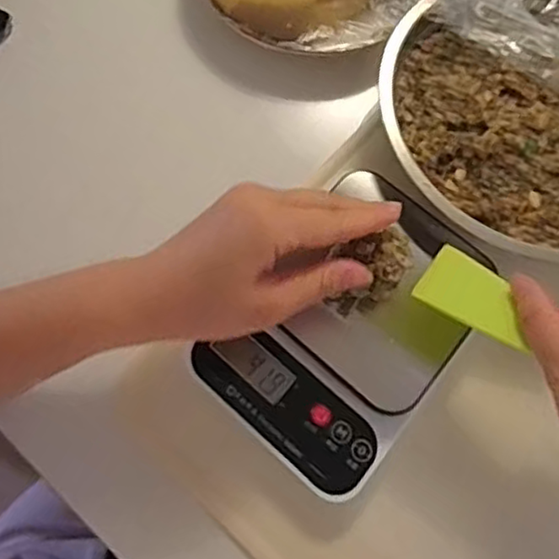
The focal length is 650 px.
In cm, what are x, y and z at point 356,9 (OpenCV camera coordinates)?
(5.9, -20.8, 47.4)

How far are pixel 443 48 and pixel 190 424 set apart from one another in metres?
0.306

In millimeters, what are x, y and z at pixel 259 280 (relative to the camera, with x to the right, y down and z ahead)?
(-11, -2, 333)

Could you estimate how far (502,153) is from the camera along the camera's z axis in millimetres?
426

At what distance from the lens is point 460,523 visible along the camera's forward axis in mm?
413

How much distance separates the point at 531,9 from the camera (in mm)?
444

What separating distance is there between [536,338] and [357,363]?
0.359 ft

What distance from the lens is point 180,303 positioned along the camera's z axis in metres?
0.339

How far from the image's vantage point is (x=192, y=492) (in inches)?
16.41

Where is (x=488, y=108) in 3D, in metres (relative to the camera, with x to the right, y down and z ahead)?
(0.139, -0.116, 0.429)

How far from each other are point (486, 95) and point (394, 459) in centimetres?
24.0

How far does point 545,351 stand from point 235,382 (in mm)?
177

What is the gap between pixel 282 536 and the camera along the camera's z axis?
416 mm

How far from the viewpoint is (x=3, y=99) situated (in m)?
0.489

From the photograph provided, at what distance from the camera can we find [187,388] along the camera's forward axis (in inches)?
16.77

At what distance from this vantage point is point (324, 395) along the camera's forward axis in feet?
1.355
